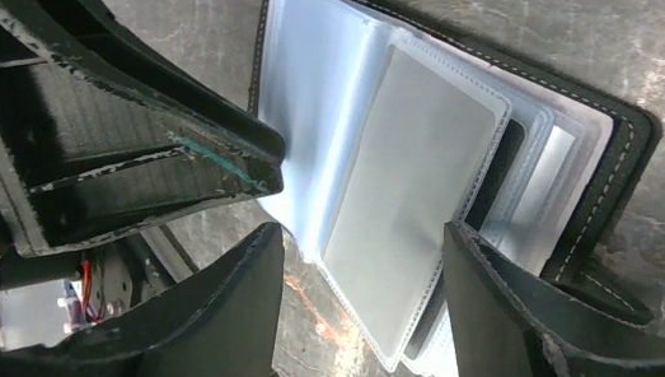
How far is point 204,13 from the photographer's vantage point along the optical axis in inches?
10.92

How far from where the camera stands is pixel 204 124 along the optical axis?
0.185 meters

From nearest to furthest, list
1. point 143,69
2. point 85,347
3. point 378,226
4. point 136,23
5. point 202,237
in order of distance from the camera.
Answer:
point 85,347
point 378,226
point 143,69
point 202,237
point 136,23

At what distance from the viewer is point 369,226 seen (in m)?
0.185

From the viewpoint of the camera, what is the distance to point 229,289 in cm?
9.6

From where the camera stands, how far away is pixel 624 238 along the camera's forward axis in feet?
0.433

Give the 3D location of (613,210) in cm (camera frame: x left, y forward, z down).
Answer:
(-7.0, 13.1, 0.6)

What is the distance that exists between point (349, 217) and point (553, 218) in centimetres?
7.6

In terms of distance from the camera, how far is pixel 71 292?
19.73 inches

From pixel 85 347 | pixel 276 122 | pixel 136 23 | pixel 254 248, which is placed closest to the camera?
pixel 85 347

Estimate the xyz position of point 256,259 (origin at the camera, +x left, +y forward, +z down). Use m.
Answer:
(0.015, 0.113, 0.014)

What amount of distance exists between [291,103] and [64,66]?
8.1 centimetres

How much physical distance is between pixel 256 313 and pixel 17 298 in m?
0.668

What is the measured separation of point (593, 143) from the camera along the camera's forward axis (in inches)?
5.03

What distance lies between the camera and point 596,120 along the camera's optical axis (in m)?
0.128

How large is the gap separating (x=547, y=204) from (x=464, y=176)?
0.024m

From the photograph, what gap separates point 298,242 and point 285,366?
68mm

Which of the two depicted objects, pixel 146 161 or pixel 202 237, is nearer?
pixel 146 161

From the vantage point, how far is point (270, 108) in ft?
0.752

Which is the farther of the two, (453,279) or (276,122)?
(276,122)

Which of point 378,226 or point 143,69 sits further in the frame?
point 143,69

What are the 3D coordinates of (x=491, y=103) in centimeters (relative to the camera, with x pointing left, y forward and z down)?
(-4.2, 14.1, -2.2)

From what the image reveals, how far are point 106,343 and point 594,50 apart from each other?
124 mm
